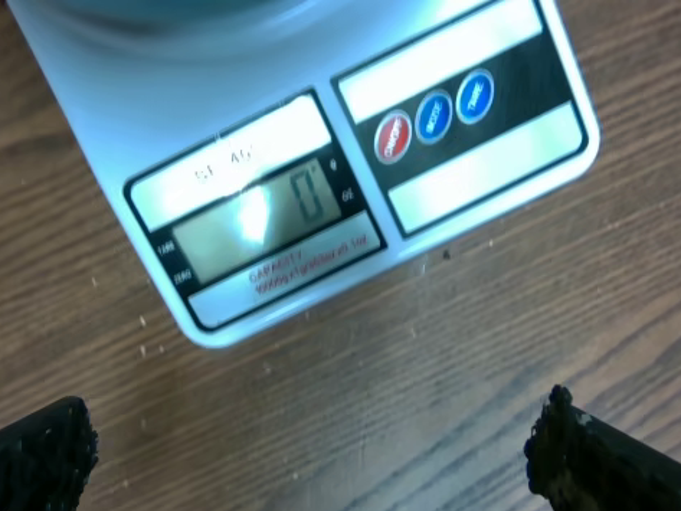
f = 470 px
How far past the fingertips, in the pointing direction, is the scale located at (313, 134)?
3.1 in

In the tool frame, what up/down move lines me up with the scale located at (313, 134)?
1.7 in up

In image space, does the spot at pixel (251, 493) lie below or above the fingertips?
below

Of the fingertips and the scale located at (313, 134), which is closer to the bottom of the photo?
the fingertips

